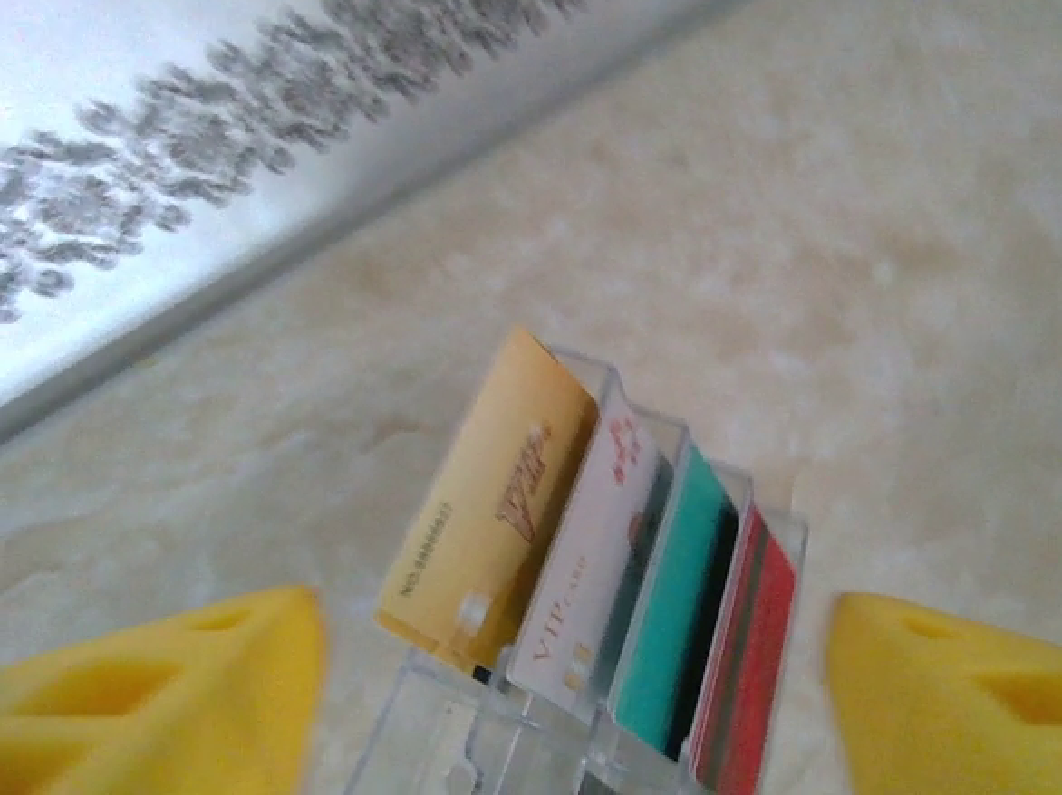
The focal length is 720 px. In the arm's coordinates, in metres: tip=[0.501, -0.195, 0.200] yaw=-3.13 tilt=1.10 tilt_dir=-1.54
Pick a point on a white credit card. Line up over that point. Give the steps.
White credit card: pixel (606, 515)
Spot straight below the gripper: (582, 759)
Offset right in the picture ≈ 0.007 m
Offset up in the picture ≈ 0.063 m
Picture right, in the arm's axes = (cos(yaw), sin(yaw)) = (cos(-3.13), sin(-3.13)) = (-1.000, -0.012)
Picture up, in the arm's axes = (-sin(yaw), cos(yaw)) = (0.012, -1.000)
Move = offset right × picture right + offset up × picture up = 0.007 × (-1.000, -0.012) + 0.063 × (0.012, -1.000) = (-0.006, -0.063) m
New position = tip + move = (0.501, -0.195) + (-0.006, -0.063) = (0.495, -0.258) m
Length of the move = √((-0.006)² + (-0.063)²) = 0.063 m
Lined up before the move (within 0.02 m)? 0.063 ≥ 0.02, so no
